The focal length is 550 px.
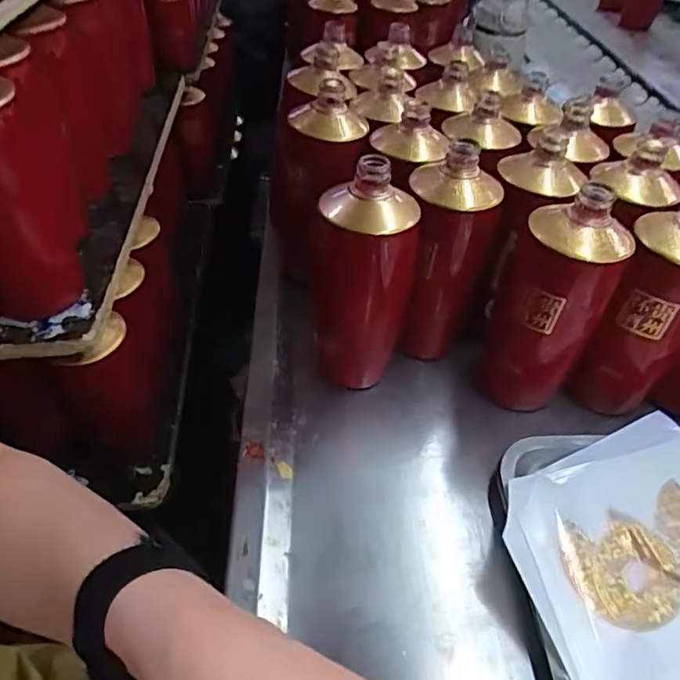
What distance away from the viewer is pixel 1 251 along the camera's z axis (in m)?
0.460

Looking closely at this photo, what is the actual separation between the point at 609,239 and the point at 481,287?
14.1 centimetres

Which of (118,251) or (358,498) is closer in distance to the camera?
(358,498)

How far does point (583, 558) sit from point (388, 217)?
0.283 meters

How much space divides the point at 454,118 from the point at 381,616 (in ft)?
1.525

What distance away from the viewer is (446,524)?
16.52 inches

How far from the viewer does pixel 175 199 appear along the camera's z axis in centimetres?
100.6

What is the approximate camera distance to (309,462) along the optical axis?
45.5 centimetres

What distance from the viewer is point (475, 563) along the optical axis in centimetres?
40.0

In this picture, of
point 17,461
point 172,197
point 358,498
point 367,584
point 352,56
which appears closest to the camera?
point 17,461

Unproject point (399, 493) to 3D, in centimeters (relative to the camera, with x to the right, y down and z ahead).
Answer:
(4.7, 12.1, 43.6)

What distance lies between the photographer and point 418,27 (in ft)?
3.096

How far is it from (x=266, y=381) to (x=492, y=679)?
0.291 metres

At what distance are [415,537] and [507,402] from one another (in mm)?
162

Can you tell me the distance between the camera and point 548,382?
49.2 centimetres

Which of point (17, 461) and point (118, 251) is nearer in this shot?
point (17, 461)

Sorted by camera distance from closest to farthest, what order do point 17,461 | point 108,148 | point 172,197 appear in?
point 17,461 → point 108,148 → point 172,197

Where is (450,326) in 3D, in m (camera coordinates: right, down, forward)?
(0.110, -0.014, 0.555)

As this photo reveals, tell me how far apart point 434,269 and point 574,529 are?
0.758 ft

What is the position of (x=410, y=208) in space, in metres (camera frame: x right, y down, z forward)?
(0.053, -0.099, 0.418)

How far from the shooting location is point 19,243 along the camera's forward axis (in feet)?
1.546

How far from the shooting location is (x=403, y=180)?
45.9cm
